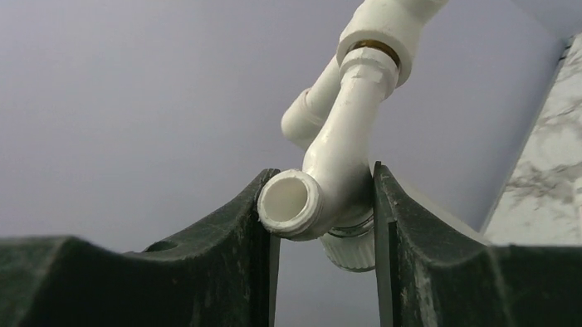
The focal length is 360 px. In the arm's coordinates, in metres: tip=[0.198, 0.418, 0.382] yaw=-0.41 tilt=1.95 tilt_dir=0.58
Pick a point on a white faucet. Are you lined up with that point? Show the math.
White faucet: at (347, 144)
Where the gripper would land, going straight down: below the picture
Offset right in the picture ≈ 0.018 m
Offset up in the picture ≈ -0.013 m, after correcting for the viewing angle (in raw pixels, the point is above the landing spot)
Picture right, in the arm's axes = (cos(yaw), sin(yaw)) = (cos(-0.41), sin(-0.41)) = (0.917, -0.399)
Picture up, in the arm's axes = (-sin(yaw), cos(yaw)) = (0.399, 0.917)
Move = offset right * picture right + offset up * picture up = 0.018 * (0.917, -0.399) + (-0.013) * (0.399, 0.917) = (0.011, -0.019) m
New position = tip + move = (0.198, 0.418) + (0.011, -0.019) = (0.209, 0.399) m
Distance to move = sqrt(0.011^2 + (-0.019)^2) = 0.022 m
Lined up (within 0.02 m)? 0.022 >= 0.02, so no
